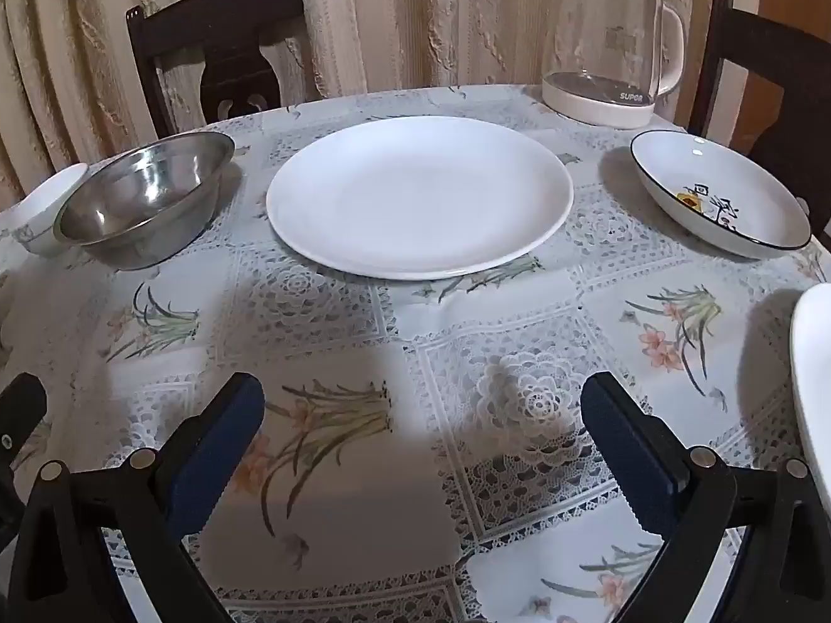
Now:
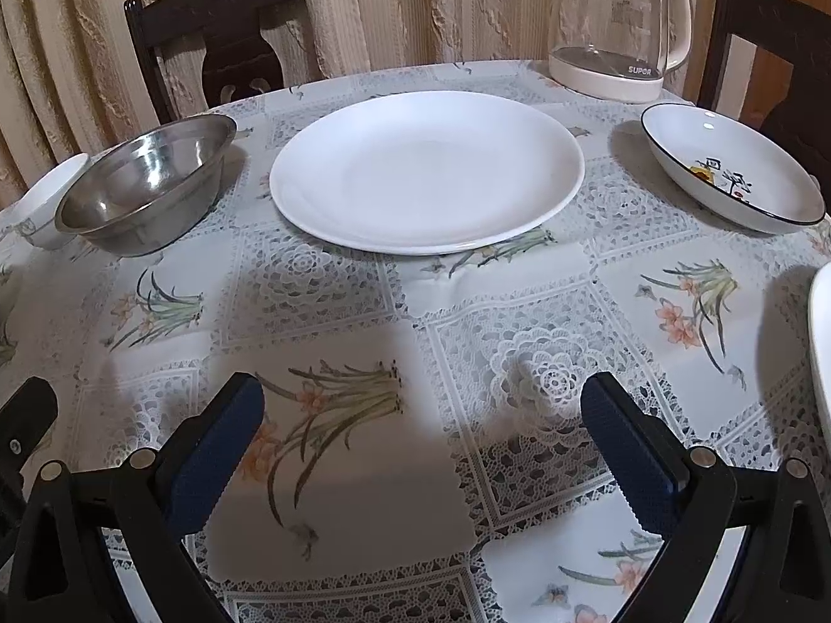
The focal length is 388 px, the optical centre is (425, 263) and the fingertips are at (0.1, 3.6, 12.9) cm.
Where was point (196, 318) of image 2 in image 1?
[192, 334]
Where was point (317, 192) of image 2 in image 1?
[312, 215]
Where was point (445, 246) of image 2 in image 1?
[436, 272]
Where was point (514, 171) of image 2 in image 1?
[503, 198]
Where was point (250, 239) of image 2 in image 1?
[246, 258]
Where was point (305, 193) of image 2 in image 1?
[300, 215]
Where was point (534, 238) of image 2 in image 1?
[522, 265]
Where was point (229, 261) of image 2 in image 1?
[225, 278]
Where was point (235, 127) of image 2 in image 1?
[233, 145]
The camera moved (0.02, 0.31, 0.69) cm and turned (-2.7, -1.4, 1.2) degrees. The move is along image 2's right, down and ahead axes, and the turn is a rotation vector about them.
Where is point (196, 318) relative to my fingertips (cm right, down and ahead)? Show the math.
Match in image 1: (192, 334)
Lens distortion: too large to triangulate
Depth ≈ 18.7 cm
Right of the camera ≈ -12.7 cm
Down from the camera ≈ 3.0 cm
From the fingertips = (right, down, depth) - fingertips = (-12.7, 3.0, 18.7) - (0.1, 3.6, 12.9) = (-12.8, -0.6, 5.8) cm
If I closed now, would that point be between the fingertips? no
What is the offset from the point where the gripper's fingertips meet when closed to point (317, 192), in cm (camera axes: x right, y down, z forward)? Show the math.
Match in image 1: (312, 215)
Lens distortion: small
Without the rotation = (312, 215) rotated by (2.7, 1.4, -1.2) degrees = (320, 199)
Parallax in y = 199 - 192 = 7 px, too small to triangulate
Depth ≈ 25.2 cm
Right of the camera ≈ -7.2 cm
Down from the camera ≈ -4.8 cm
From the fingertips = (right, down, depth) - fingertips = (-7.2, -4.8, 25.2) - (0.1, 3.6, 12.9) = (-7.3, -8.4, 12.3) cm
If I closed now, would that point be between the fingertips? no
